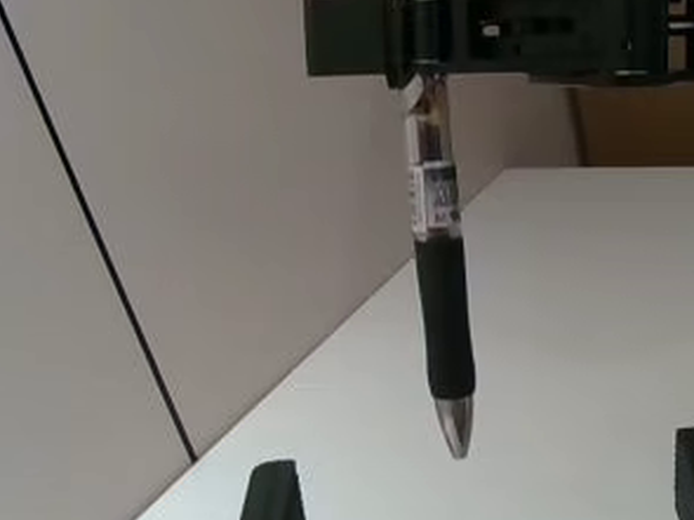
[request] distance from camera to the spot at x=368, y=48?
[reply] 20.5 cm
[request] Could you work out the distance between the spot at x=241, y=123 and the spot at x=118, y=344?
[reply] 16.5 cm
[request] Measure how far the spot at x=641, y=24 and the spot at x=121, y=292 are from each other.
[reply] 44.6 cm
[request] Estimate depth: the spot at x=118, y=344.
[reply] 56.8 cm
[request] How much more remote from the camera is the spot at x=121, y=292 than the spot at x=641, y=24?
[reply] 40.0 cm
[request] the camera and the spot at x=241, y=123 more than 30 cm apart? Reply YES or NO.
[reply] YES
